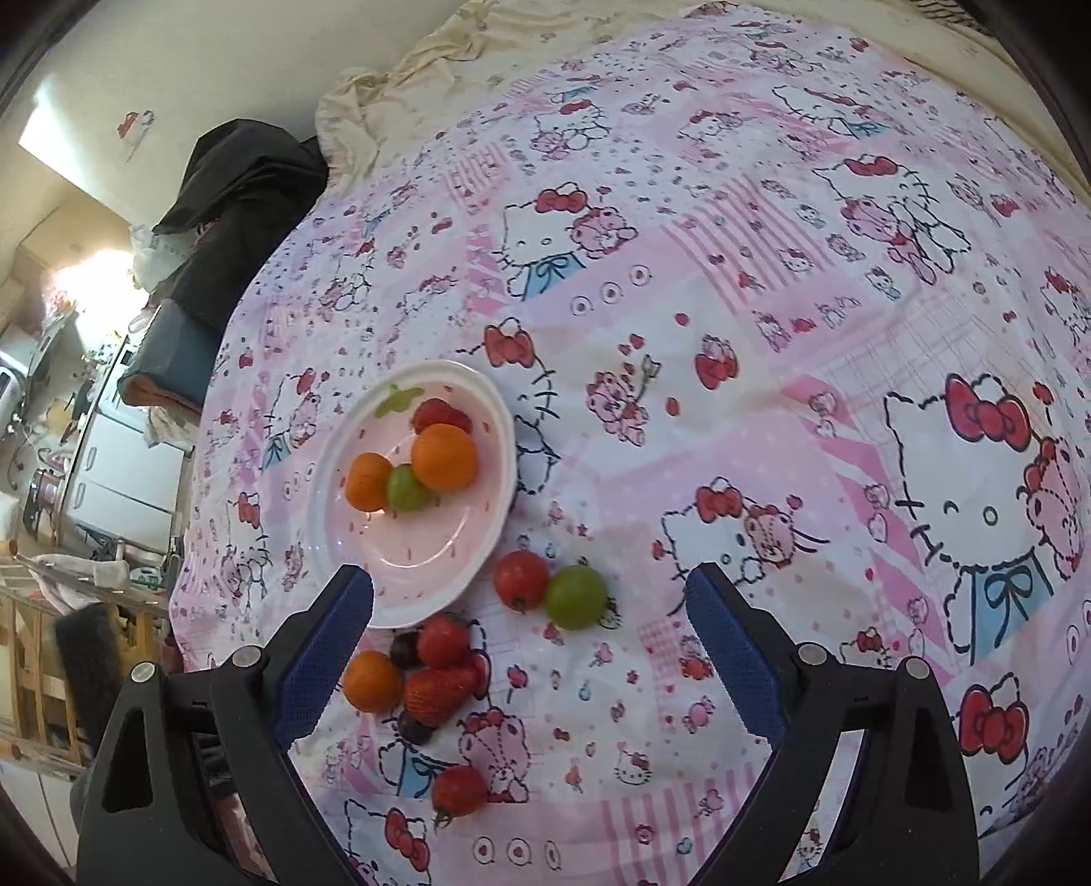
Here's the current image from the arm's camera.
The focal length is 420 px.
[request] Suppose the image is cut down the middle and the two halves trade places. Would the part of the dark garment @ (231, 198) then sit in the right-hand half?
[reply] yes
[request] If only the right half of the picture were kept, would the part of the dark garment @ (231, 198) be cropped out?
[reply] yes
